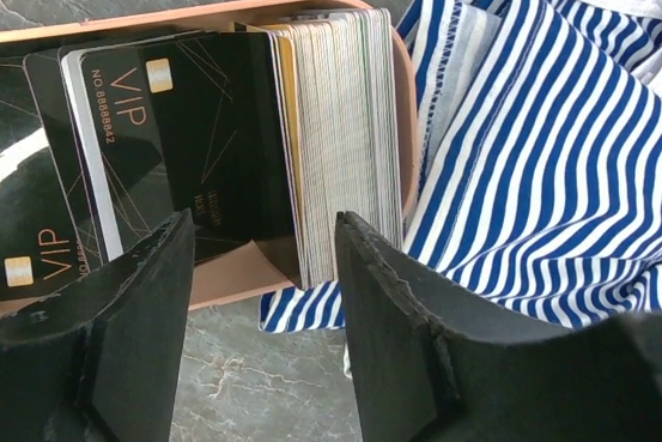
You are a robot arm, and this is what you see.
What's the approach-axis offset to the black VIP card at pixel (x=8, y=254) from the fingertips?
approximately 0.9 centimetres
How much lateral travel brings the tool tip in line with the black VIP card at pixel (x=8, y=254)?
left 9.1 centimetres
